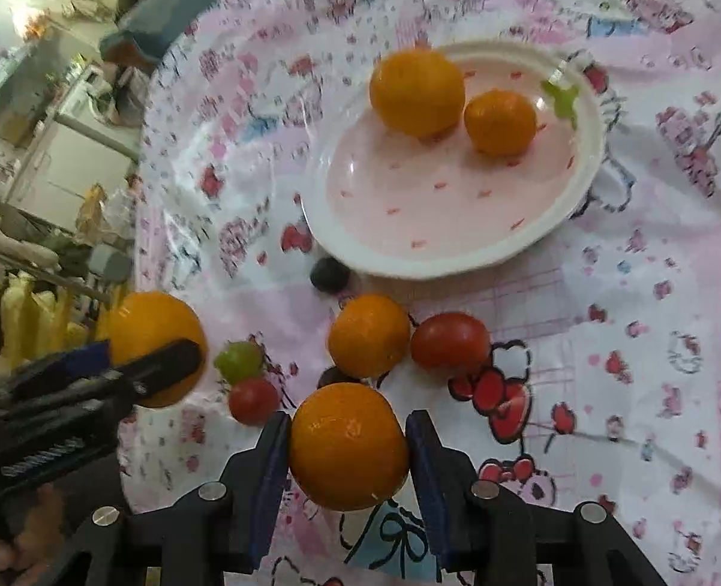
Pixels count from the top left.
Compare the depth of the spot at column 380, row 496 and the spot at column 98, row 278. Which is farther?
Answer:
The spot at column 98, row 278 is the farther one.
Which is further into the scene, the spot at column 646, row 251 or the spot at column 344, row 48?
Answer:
The spot at column 344, row 48.
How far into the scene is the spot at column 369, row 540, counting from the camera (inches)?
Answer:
Roughly 6.0 inches from the viewpoint.
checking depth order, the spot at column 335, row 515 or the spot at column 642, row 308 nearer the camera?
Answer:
The spot at column 642, row 308, I think.
